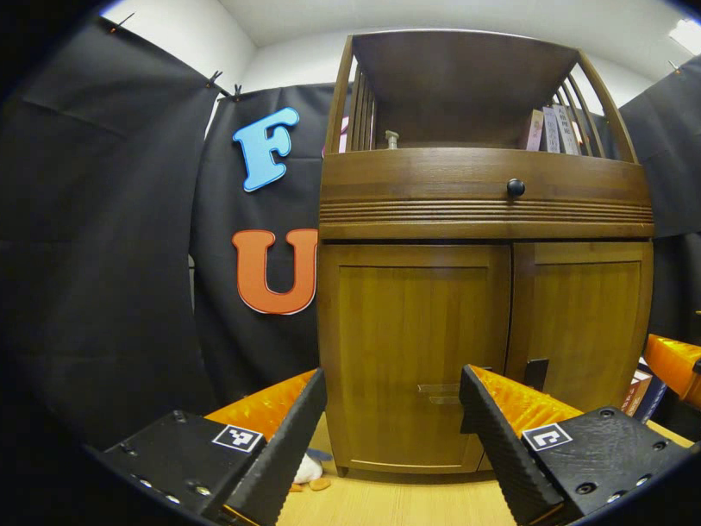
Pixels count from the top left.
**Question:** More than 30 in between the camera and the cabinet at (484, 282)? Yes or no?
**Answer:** No

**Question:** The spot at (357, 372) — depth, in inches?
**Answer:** 14.8 in

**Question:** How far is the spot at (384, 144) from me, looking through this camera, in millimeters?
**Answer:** 772 mm

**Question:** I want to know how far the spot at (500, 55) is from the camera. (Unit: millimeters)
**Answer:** 427 mm

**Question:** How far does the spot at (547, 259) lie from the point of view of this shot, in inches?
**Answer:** 11.8 in

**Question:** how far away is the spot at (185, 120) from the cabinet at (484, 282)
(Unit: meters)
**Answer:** 1.012 m

